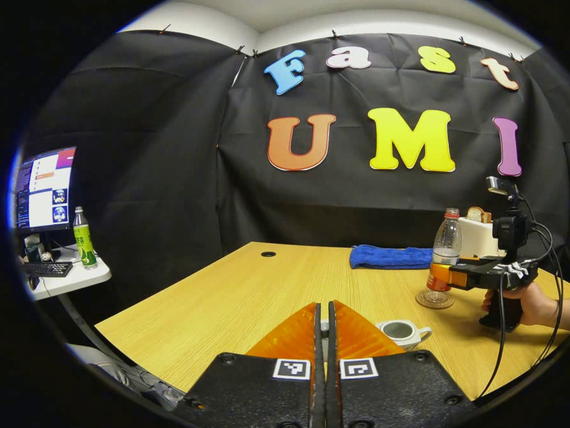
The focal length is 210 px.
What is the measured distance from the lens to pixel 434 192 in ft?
1.991

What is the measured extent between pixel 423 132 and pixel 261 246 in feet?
2.727

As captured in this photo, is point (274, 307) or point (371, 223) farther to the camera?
point (371, 223)

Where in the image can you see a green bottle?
[85, 238]

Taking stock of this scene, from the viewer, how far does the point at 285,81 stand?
888mm

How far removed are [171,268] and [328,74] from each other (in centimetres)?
124.7

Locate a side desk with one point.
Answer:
[67, 284]

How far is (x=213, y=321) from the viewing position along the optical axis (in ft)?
0.993

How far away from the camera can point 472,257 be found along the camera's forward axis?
0.431m

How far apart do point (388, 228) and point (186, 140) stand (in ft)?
3.150

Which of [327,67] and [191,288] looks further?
[327,67]

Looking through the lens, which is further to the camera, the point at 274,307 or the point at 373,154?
the point at 373,154

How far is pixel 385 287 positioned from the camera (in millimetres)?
420

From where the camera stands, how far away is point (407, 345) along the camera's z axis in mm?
158

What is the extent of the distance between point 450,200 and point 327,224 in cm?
49.9

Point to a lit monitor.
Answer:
(42, 190)

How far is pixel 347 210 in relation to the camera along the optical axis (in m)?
0.749

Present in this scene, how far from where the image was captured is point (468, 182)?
0.535 m

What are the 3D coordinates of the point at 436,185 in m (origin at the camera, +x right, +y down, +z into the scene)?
(0.551, -0.129, 0.604)

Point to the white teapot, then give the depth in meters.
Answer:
[402,331], 0.186 meters

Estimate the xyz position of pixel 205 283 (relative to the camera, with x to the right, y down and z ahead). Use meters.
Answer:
(-0.201, 0.187, 0.454)
